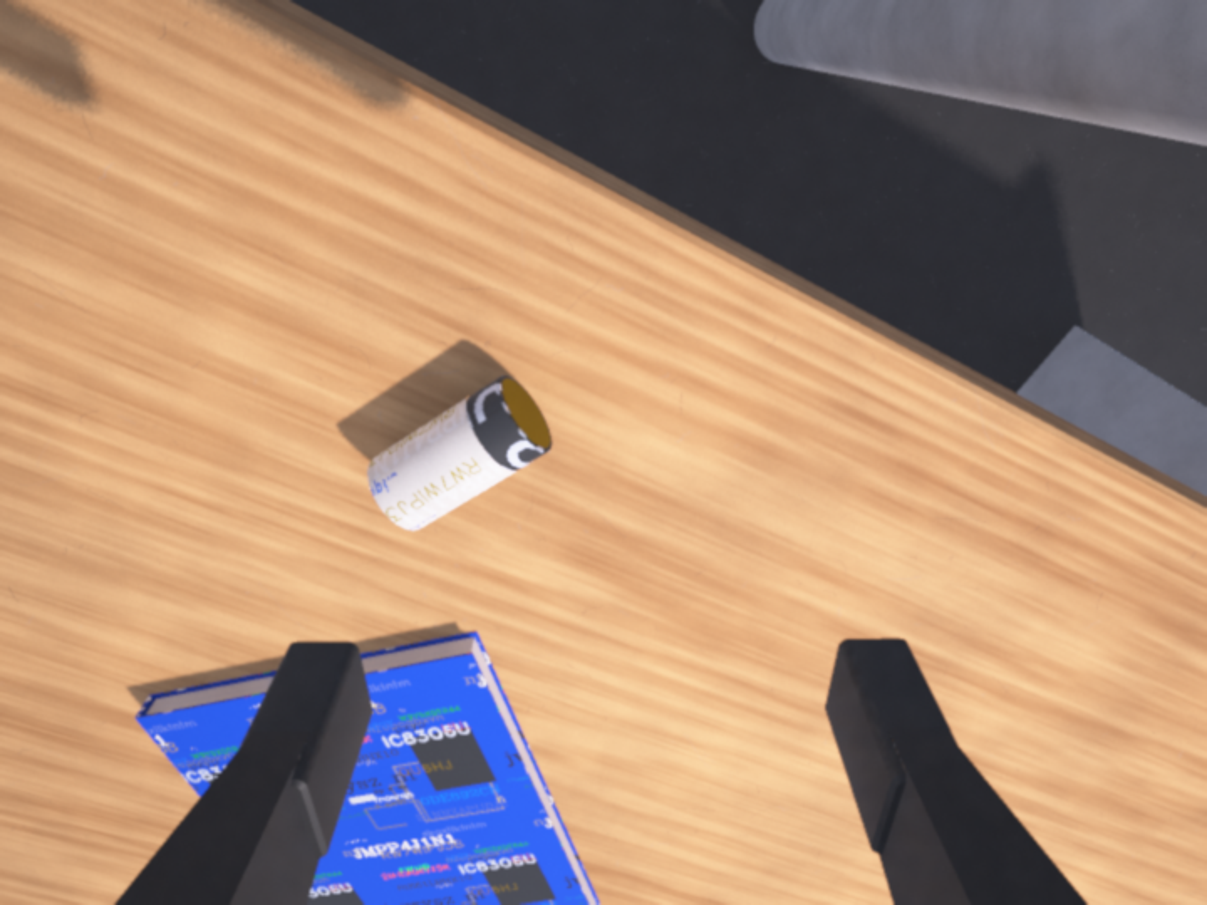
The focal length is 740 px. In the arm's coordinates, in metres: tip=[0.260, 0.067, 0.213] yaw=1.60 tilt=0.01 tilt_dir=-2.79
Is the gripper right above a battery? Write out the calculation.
Battery: pixel (460, 455)
Where the gripper would land: (599, 327)
Offset right in the picture ~ -0.040 m
Offset up in the picture ~ -0.028 m
Picture right, in the arm's axes = (cos(yaw), sin(yaw)) = (cos(1.60), sin(1.60)) = (-0.029, 1.000)
Picture up, in the arm's axes = (-sin(yaw), cos(yaw)) = (-1.000, -0.029)
Move = offset right * picture right + offset up * picture up = -0.040 * (-0.029, 1.000) + (-0.028) * (-1.000, -0.029) = (0.029, -0.039) m
Goal = tip + move = (0.260, 0.067) + (0.029, -0.039) = (0.289, 0.028) m
Distance to move = sqrt(0.029**2 + (-0.039)**2) = 0.049 m
Lined up (within 0.02 m)? 0.049 >= 0.02, so no
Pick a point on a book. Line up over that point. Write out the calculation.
Book: pixel (413, 786)
Where the gripper would land: (599, 327)
Offset right in the picture ~ -0.078 m
Offset up in the picture ~ -0.192 m
Picture right, in the arm's axes = (cos(yaw), sin(yaw)) = (cos(1.60), sin(1.60)) = (-0.029, 1.000)
Picture up, in the arm's axes = (-sin(yaw), cos(yaw)) = (-1.000, -0.029)
Move = offset right * picture right + offset up * picture up = -0.078 * (-0.029, 1.000) + (-0.192) * (-1.000, -0.029) = (0.194, -0.072) m
Goal = tip + move = (0.260, 0.067) + (0.194, -0.072) = (0.454, -0.005) m
Distance to move = sqrt(0.194**2 + (-0.072)**2) = 0.207 m
Already lined up (within 0.02 m)? 0.207 >= 0.02, so no
